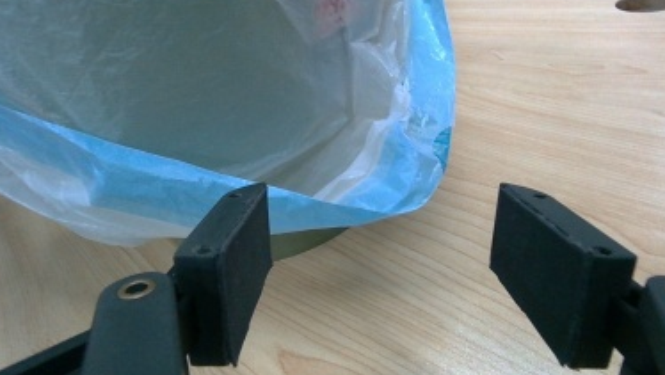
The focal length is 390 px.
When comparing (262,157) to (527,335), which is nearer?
(527,335)

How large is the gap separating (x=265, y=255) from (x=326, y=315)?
8.0 centimetres

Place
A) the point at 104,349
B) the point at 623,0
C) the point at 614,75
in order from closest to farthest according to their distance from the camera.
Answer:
the point at 104,349
the point at 614,75
the point at 623,0

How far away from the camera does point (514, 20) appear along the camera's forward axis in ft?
1.21

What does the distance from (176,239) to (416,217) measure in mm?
146

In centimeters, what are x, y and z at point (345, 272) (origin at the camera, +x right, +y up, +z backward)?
(0.7, -4.2, -19.0)

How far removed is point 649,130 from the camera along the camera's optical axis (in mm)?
205

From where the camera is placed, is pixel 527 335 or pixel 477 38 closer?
pixel 527 335

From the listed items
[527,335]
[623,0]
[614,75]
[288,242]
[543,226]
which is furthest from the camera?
[623,0]

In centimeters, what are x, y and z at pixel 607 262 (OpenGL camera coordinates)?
(4.9, -1.3, -6.6)

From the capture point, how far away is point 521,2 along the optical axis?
1.306 ft

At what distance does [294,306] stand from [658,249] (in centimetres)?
15.9

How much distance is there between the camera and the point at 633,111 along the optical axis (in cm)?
22.1

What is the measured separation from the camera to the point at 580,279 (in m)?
0.07

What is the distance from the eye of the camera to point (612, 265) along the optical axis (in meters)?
0.07

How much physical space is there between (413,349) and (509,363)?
35mm

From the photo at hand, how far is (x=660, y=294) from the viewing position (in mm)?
61

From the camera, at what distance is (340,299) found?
178mm

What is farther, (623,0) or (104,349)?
(623,0)

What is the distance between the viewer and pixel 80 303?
0.22 metres

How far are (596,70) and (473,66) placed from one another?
3.46 inches

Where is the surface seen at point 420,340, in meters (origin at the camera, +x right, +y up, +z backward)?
(0.035, -0.061, -0.154)
